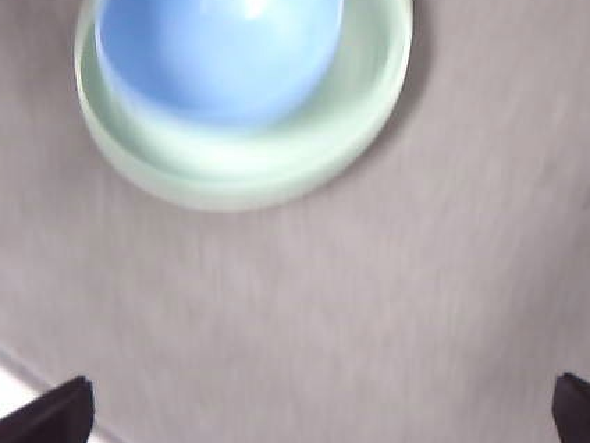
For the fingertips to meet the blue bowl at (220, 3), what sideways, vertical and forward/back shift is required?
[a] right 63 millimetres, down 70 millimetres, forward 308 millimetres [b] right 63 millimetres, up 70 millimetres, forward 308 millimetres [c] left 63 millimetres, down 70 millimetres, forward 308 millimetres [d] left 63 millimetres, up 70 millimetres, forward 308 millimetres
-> [d]
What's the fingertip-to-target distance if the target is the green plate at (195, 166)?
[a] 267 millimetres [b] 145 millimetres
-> [a]
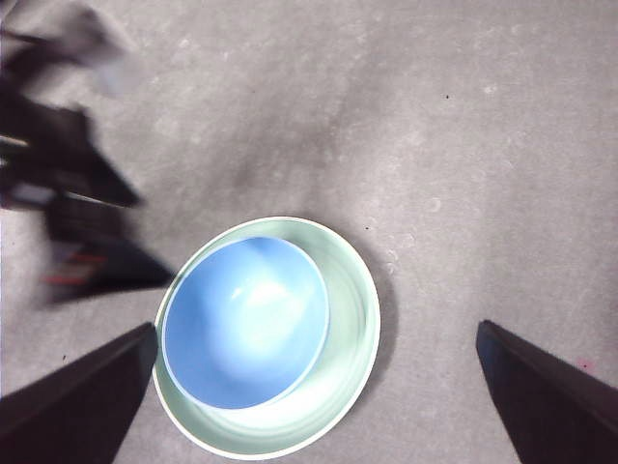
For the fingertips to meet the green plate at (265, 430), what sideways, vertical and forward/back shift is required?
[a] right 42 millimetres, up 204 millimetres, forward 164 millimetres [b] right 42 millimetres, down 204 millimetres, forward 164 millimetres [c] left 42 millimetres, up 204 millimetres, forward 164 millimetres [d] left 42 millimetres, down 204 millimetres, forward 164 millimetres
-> [d]
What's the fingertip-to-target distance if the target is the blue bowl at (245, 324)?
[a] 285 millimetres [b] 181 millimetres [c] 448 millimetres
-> [a]
